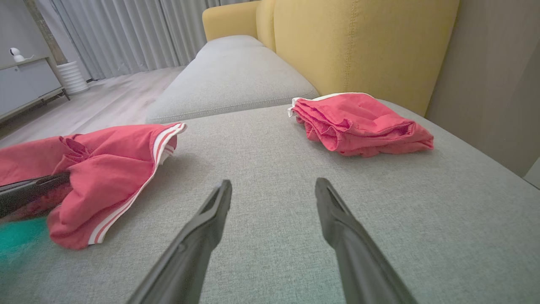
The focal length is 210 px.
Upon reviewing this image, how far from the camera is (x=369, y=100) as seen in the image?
33.3cm

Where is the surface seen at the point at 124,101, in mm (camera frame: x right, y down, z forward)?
(-1451, -666, 2017)

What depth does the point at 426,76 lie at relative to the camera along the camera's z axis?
56.5 cm

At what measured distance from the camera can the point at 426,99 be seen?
0.611 m

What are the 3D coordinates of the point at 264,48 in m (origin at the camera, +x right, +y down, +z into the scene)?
(-0.038, -0.757, 1.299)

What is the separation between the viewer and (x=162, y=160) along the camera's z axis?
0.237 m

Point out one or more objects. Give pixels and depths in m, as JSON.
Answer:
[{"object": "crumpled garment", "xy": [114, 156], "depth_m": 0.225}]

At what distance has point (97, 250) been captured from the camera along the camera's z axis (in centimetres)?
19.1

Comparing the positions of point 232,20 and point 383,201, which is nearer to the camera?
point 383,201

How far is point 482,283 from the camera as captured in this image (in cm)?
14.7

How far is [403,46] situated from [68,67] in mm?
3574

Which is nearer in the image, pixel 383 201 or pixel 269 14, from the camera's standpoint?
pixel 383 201

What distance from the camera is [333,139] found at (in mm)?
254

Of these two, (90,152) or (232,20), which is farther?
(232,20)

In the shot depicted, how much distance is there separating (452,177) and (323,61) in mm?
525

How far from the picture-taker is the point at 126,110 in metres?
1.765

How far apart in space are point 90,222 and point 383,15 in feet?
2.145

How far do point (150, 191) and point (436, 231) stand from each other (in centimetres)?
30.2
